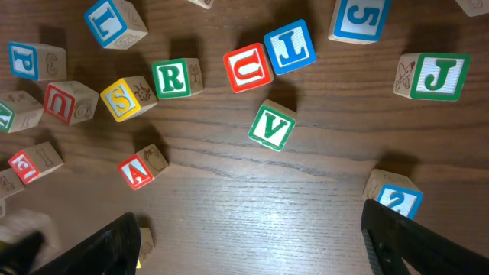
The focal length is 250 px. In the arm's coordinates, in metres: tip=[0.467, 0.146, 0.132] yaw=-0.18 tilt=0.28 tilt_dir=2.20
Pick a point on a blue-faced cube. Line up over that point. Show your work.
Blue-faced cube: pixel (359, 18)
Where the gripper would land: (270, 148)
Error right in the image ≈ 0.056 m
Error up in the image ≈ 0.094 m
Image right, in the arm's axes = (cos(yaw), sin(yaw)) = (cos(-0.18), sin(-0.18)) = (0.984, -0.179)
Image up, in the arm's axes = (-sin(yaw), cos(yaw)) = (0.179, 0.984)
Move = error right · image right + error up · image up = 0.056 · (0.984, -0.179) + 0.094 · (0.179, 0.984) = (0.072, 0.082) m
Goal = tip + move = (0.467, 0.146) + (0.072, 0.082) = (0.539, 0.228) m
Length of the move = √(0.072² + 0.082²) = 0.109 m
Already lined up (within 0.02 m)? 0.109 ≥ 0.02, so no
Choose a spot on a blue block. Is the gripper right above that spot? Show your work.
Blue block: pixel (108, 26)
Where the gripper would land: (270, 148)
Error right in the image ≈ -0.131 m
Error up in the image ≈ 0.095 m
Image right, in the arm's axes = (cos(yaw), sin(yaw)) = (cos(-0.18), sin(-0.18)) = (0.984, -0.179)
Image up, in the arm's axes = (-sin(yaw), cos(yaw)) = (0.179, 0.984)
Move = error right · image right + error up · image up = -0.131 · (0.984, -0.179) + 0.095 · (0.179, 0.984) = (-0.112, 0.117) m
Goal = tip + move = (0.467, 0.146) + (-0.112, 0.117) = (0.355, 0.263) m
Length of the move = √((-0.112)² + 0.117²) = 0.162 m
Lined up (within 0.02 m)? 0.162 ≥ 0.02, so no
